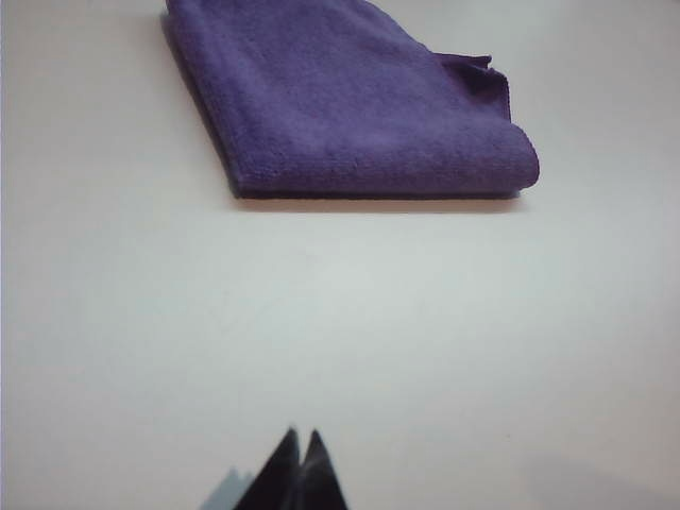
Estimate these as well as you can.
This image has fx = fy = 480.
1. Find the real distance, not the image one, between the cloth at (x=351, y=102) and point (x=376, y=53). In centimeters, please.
That's roughly 5.3 cm.
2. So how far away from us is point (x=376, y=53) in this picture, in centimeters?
28.9 cm or so.
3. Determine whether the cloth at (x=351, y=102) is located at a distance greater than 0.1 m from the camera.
Yes
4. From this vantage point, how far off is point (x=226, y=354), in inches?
6.5 in or so.
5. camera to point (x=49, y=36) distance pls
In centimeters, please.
23.1 cm.
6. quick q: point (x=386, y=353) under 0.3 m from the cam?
Yes
